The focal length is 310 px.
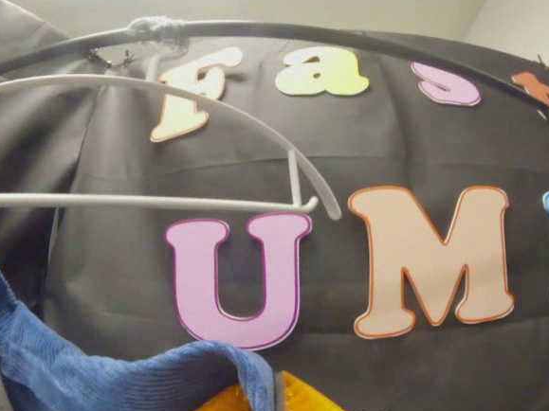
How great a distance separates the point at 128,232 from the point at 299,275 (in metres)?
0.39

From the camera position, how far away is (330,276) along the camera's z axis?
0.52 meters

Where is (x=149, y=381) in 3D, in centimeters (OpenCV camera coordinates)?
(-6.1, 9.4, 11.4)

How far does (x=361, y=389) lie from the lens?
431mm

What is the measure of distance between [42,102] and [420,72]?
1.04m

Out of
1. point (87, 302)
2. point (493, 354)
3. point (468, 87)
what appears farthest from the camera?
point (468, 87)

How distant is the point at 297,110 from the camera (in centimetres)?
69.3

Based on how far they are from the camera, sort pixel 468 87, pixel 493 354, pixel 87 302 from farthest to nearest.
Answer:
pixel 468 87
pixel 87 302
pixel 493 354

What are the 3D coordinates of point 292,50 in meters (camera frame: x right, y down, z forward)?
(0.057, -0.539, 0.811)

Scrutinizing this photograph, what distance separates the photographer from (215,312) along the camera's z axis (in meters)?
0.54

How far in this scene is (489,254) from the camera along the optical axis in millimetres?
483

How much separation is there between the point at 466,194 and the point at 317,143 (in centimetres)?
33.6

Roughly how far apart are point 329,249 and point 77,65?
101.4 centimetres

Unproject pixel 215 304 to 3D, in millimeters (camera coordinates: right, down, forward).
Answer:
(-113, 213, 542)

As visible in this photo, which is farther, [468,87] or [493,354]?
[468,87]

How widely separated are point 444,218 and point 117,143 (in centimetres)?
80.8

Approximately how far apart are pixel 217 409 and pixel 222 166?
0.61 m

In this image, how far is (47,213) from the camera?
584 mm

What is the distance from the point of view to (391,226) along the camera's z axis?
522 millimetres

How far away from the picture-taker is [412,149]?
1.980 ft

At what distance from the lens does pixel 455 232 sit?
0.51 meters

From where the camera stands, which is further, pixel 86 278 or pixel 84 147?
pixel 84 147

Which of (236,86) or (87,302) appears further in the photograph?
(236,86)
